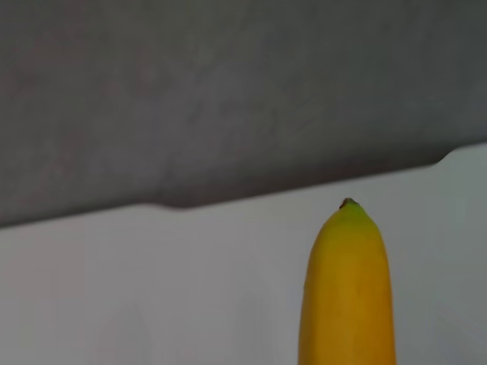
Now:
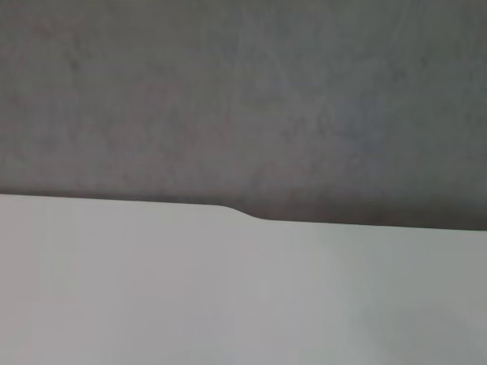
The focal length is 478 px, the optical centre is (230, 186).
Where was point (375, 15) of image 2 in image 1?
out of view
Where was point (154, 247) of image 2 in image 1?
[70, 267]
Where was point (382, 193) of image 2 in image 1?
[297, 154]
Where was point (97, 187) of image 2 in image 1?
[2, 215]
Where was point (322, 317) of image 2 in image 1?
[247, 301]
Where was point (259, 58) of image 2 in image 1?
[129, 49]
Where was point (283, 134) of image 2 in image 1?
[180, 119]
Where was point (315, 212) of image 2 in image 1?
[236, 188]
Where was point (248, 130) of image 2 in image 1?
[142, 124]
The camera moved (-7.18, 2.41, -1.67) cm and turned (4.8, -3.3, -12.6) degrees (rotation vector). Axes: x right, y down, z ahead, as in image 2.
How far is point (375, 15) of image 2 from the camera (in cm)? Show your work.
Match in image 1: out of view, so can't triangulate
Depth by eye ≈ 47.6 cm
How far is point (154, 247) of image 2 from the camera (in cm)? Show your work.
Match in image 1: (70, 267)
Lens distortion: small
With the camera's turn undone = (70, 267) rotated by (-4.8, 3.3, 12.6) degrees = (80, 273)
Disparity in x = 80 - 154 = -74 px
Pixels from centre = 80 - 230 = -150 px
Depth = (focal length · move right - pixels from centre · move ahead) / disparity = (478 · (-7.18) - (-150) · (-1.67)) / (-74) = (-3432.04 - 250.5) / (-74) = -3682.54 / (-74) = 49.8 cm
